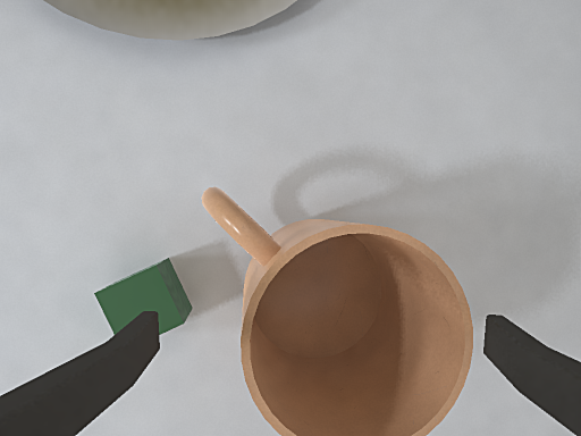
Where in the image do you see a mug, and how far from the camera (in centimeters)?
(347, 326), 22.8 centimeters

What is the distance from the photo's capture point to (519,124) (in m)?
0.241

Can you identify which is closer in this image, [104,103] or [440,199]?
[104,103]

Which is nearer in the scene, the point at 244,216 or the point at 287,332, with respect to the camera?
the point at 244,216

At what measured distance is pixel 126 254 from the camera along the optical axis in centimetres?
21.9

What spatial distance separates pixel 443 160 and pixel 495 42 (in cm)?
7.6

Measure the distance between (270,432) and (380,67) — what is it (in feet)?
0.704

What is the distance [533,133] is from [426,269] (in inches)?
5.70

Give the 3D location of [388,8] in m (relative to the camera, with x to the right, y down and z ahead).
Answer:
(0.056, -0.119, 0.232)

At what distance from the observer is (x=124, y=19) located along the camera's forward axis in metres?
0.204

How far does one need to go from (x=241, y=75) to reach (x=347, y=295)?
13.5cm

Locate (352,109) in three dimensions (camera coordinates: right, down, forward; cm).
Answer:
(3.5, -6.1, 23.0)

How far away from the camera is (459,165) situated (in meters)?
0.237

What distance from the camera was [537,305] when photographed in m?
0.244

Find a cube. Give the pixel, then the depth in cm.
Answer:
[146, 295], 19.1 cm

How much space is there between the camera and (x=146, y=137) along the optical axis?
8.63 inches

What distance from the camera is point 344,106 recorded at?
0.230 metres

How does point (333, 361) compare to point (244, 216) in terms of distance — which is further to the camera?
point (333, 361)

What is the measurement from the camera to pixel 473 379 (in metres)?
0.241
